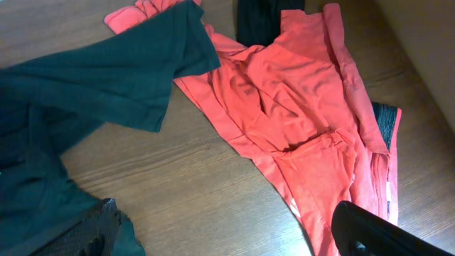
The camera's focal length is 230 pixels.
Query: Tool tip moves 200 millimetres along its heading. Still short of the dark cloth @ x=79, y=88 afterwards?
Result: Yes.
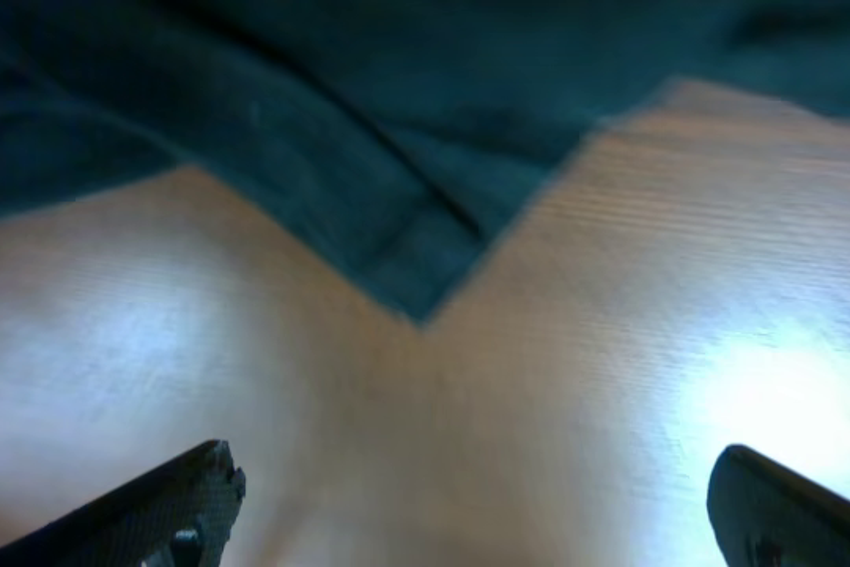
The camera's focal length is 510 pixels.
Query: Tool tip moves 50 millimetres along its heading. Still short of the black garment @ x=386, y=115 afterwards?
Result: Yes.
